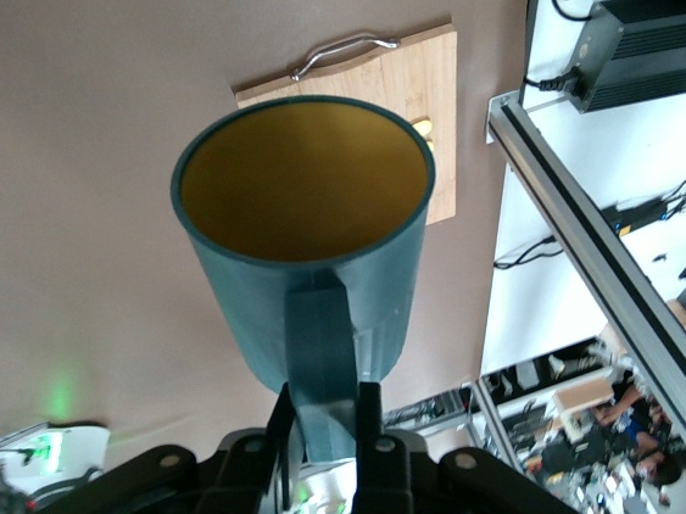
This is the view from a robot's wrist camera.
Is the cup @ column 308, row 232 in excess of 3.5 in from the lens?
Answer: Yep.
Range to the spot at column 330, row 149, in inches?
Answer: Roughly 7.5 in.
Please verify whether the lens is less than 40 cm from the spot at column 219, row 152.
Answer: Yep.
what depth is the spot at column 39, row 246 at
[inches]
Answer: That's 23.6 in.
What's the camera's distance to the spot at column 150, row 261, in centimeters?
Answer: I'd estimate 67.7 cm.
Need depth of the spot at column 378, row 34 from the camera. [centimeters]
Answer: About 48.0 cm.
